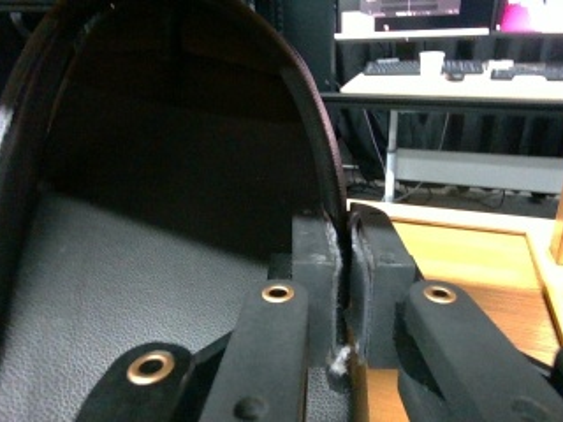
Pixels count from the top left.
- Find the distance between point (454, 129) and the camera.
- 1907 mm.
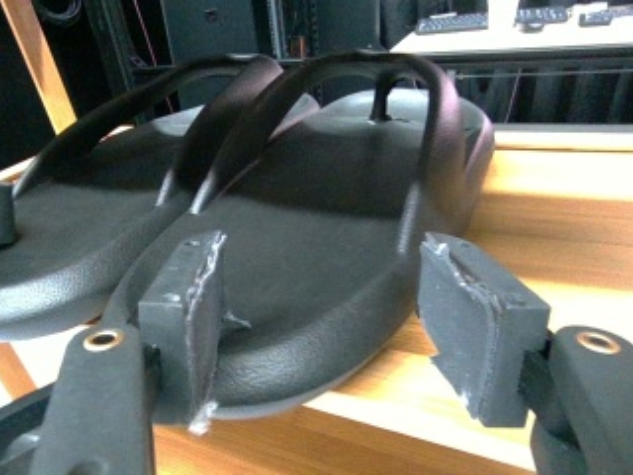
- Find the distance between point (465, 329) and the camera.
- 80 mm.
